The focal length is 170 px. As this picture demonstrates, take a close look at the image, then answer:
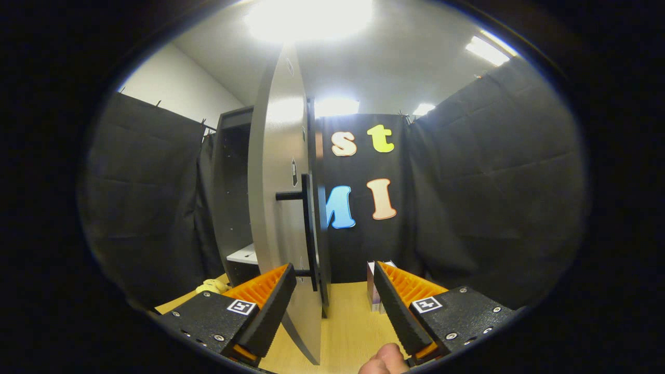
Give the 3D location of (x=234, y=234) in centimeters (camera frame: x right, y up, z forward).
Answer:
(-41.0, -18.7, 57.7)

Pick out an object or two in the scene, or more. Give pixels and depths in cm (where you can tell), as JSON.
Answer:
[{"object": "dark cabinet", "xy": [234, 197], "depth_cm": 60.9}, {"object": "wooden tabletop", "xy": [348, 322]}, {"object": "white shelf", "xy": [244, 254], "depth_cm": 54.4}, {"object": "grey cabinet door", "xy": [275, 197]}]

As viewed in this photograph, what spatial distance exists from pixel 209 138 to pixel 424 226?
73.22 inches

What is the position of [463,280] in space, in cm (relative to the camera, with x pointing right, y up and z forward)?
(68.1, -53.8, 60.3)

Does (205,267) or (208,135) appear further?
(208,135)

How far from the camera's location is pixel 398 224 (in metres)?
1.039

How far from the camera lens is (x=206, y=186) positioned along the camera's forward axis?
102.0 centimetres

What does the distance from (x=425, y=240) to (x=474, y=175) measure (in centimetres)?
54.3

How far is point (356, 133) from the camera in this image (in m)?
1.186

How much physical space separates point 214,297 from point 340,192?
3.406ft

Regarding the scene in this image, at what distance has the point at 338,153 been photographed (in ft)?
3.785

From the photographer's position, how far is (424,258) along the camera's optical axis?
35.61 inches

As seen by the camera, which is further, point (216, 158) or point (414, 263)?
point (414, 263)

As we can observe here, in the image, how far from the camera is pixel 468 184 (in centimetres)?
69.6

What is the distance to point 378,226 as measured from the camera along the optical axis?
3.409ft

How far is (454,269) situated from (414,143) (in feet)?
3.276

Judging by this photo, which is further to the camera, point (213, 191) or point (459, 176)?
point (459, 176)

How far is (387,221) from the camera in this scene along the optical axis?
104.5 cm
